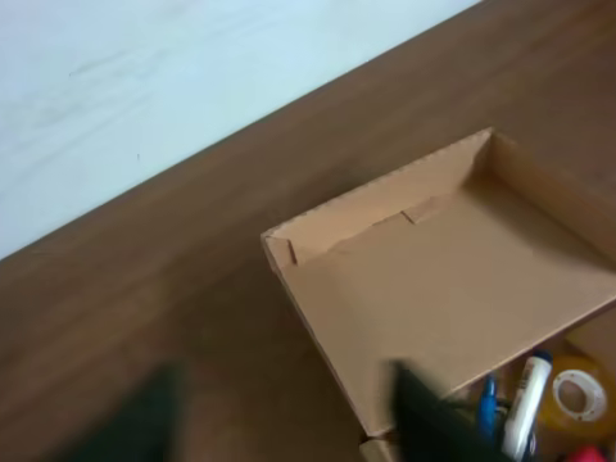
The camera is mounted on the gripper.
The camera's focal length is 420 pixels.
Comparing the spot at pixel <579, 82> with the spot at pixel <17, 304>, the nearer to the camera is the spot at pixel <17, 304>.
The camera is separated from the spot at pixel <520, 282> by 28.0 cm.
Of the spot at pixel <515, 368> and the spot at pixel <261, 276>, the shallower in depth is the spot at pixel <515, 368>.
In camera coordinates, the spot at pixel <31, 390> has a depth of 34.6 cm.
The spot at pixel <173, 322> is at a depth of 37.0 cm.
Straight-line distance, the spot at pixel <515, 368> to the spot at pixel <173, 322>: 28.7 cm.
